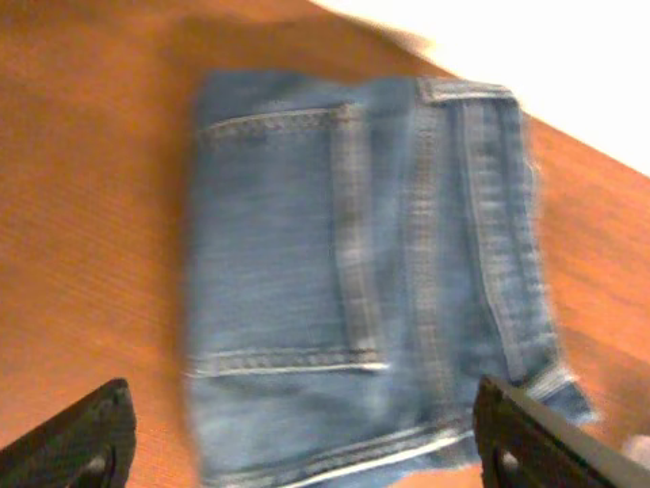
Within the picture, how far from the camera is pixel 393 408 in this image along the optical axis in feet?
0.77

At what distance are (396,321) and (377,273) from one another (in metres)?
0.03

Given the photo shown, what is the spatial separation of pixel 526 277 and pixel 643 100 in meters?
0.16

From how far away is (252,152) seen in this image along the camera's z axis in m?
0.24

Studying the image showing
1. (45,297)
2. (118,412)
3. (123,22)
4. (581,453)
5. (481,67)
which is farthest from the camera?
(481,67)

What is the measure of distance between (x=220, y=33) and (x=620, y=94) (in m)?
0.28

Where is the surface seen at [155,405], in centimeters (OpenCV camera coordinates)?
(-10.3, 9.8, 26.2)

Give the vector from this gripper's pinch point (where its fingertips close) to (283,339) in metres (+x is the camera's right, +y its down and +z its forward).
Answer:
(-0.017, 0.016, 0.135)

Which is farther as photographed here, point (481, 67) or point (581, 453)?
point (481, 67)

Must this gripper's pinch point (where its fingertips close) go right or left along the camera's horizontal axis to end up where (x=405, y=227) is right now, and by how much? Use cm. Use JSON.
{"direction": "right", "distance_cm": 5.0}

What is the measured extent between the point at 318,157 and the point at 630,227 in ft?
0.94

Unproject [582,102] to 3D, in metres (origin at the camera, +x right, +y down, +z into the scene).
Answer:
(0.190, -0.104, 0.329)

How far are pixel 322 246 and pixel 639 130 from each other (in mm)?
269

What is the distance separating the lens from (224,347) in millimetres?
223

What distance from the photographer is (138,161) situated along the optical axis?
0.28 metres

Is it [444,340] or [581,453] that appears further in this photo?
[444,340]

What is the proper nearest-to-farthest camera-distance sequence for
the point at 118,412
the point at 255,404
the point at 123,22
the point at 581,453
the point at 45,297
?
the point at 581,453 < the point at 118,412 < the point at 255,404 < the point at 45,297 < the point at 123,22

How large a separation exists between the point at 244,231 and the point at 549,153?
0.878ft

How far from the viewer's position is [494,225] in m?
0.26

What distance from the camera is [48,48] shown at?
0.912 ft

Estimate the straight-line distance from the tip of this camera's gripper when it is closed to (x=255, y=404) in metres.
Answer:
0.15

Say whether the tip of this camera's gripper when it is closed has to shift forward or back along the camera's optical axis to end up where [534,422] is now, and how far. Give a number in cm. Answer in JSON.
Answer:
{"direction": "back", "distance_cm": 2.2}

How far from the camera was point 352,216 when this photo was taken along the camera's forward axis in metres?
0.25

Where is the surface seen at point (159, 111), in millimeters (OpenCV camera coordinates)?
(-111, -88, 290)

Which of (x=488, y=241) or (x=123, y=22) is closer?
(x=488, y=241)

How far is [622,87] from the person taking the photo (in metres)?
0.30

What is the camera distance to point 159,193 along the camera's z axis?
282mm
